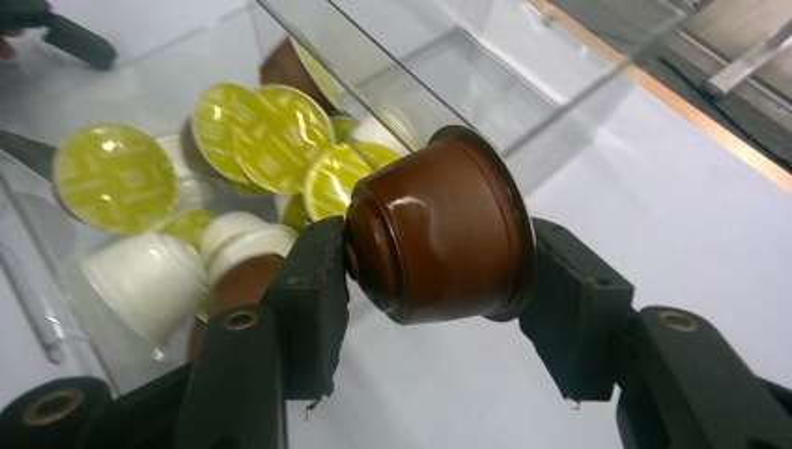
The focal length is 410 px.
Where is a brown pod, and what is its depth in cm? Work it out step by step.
Location: (441, 251)
Opposite edges: (347, 228), (530, 220)
Size in pixels = √((530 − 347)² + (228 − 220)²) = 183 px
Physical size ≈ 4.0 cm
Depth = focal length × physical size ÷ size in pixels = 410 × 4.0 ÷ 183 = 9.0 cm
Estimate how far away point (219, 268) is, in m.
0.192
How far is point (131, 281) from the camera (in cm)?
15.7
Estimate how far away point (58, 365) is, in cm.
21.6
